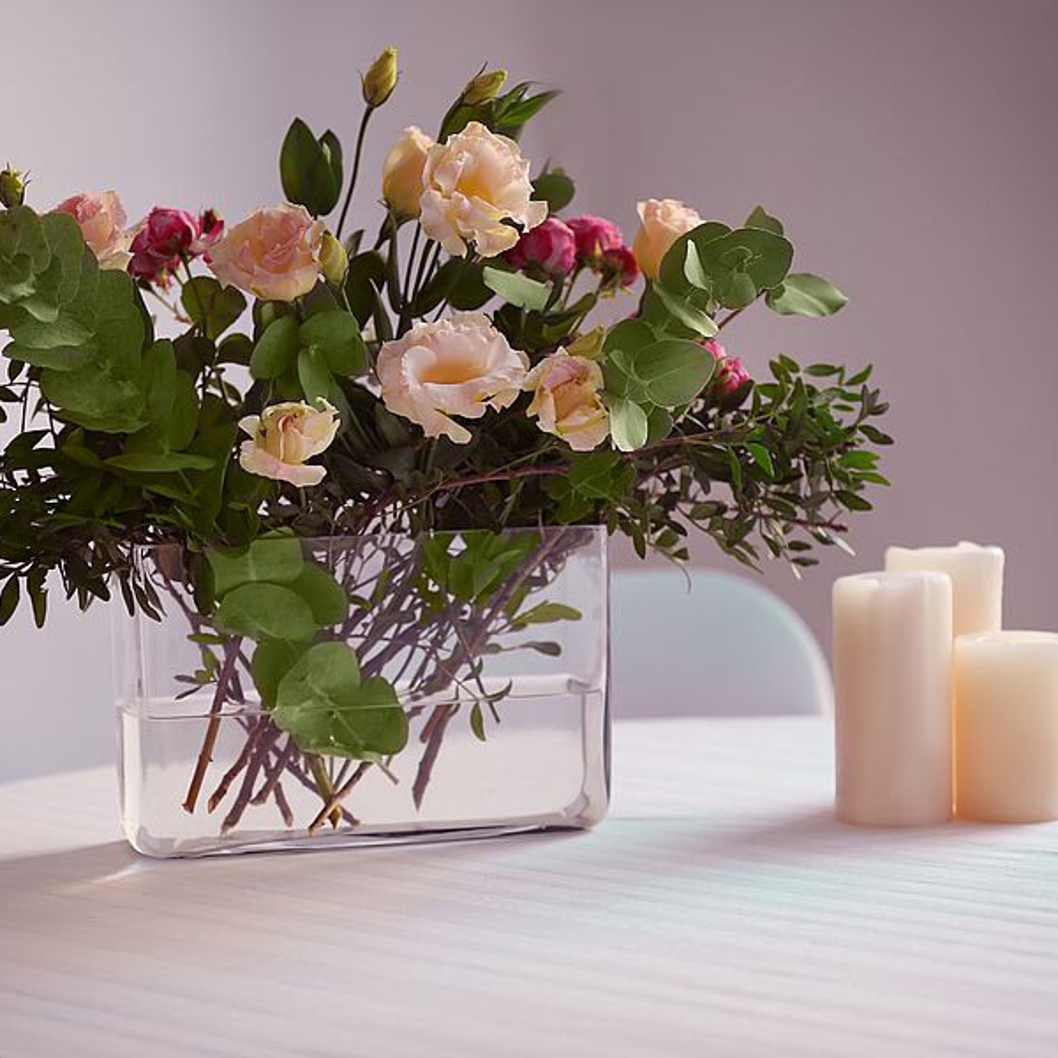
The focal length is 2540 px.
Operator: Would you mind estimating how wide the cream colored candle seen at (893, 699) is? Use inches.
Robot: About 2.3 in.
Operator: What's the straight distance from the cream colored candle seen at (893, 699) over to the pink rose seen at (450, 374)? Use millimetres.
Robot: ~316 mm
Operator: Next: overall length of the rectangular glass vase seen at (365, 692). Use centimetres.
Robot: It's 23.8 cm long.
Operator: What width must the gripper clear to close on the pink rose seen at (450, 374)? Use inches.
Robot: About 2.6 in, judging by the image.
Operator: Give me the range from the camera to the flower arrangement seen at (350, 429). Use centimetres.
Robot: Roughly 119.5 cm.
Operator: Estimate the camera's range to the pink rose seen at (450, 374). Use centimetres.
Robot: Approximately 114.2 cm.
